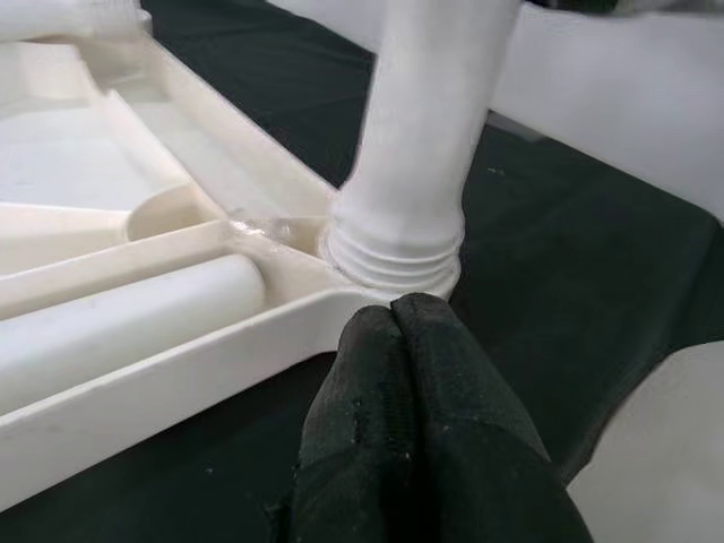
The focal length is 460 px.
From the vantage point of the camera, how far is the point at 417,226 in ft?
0.550

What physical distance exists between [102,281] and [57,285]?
0.014 meters

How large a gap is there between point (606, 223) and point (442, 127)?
244 millimetres

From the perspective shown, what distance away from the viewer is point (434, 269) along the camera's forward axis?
179mm

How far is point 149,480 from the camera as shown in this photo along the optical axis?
15.2 centimetres

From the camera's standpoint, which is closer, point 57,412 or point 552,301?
point 57,412

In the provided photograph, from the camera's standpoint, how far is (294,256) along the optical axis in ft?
0.606

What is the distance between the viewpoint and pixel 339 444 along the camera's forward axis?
0.061m

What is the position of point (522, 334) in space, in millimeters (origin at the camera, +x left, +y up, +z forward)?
(-80, -32, 235)

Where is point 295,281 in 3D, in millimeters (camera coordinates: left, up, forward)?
(29, -3, 189)

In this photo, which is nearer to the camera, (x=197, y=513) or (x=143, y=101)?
(x=197, y=513)

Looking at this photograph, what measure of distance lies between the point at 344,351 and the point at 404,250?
0.313 ft

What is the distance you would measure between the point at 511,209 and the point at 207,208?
216 mm

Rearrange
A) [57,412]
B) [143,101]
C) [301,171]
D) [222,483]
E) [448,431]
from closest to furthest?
[448,431] < [57,412] < [222,483] < [301,171] < [143,101]

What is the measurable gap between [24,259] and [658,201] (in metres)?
0.429

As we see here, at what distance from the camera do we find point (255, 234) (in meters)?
0.190

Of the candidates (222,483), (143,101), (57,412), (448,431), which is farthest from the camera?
(143,101)

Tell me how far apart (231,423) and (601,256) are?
0.256 metres

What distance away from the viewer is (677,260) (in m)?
0.315

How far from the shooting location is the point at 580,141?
413mm

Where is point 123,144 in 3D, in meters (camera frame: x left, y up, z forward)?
(0.155, 0.083, 0.290)

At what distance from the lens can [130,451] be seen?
15.7cm

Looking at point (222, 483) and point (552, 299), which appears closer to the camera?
point (222, 483)
